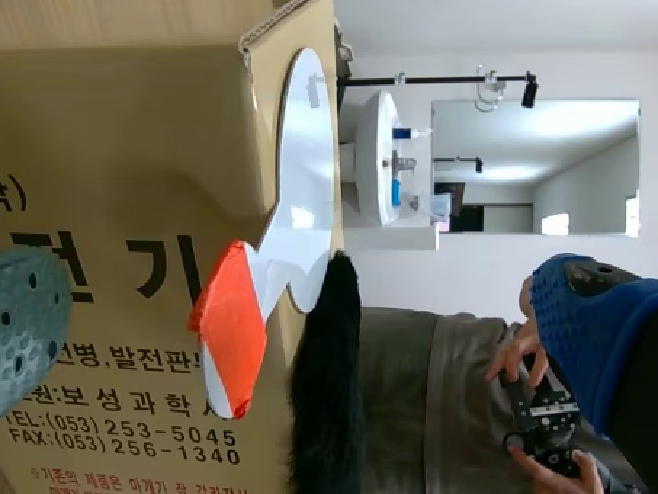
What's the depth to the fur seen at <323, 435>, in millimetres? 152 mm.
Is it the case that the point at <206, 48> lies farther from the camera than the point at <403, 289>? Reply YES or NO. NO.
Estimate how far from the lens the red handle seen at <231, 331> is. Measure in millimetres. 95 mm.
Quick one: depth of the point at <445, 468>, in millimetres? 1022 mm.
